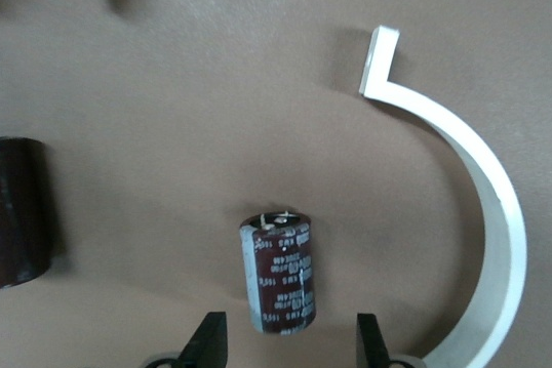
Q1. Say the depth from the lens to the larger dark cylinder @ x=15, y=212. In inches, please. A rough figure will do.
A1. 7 inches

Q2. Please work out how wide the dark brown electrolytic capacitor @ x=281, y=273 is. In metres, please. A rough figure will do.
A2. 0.03 metres

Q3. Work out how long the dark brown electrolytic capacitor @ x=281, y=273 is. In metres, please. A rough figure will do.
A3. 0.05 metres

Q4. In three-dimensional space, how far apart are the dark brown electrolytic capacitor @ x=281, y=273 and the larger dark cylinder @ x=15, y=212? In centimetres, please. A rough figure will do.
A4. 12 centimetres

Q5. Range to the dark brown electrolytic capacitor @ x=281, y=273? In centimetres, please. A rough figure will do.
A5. 16 centimetres

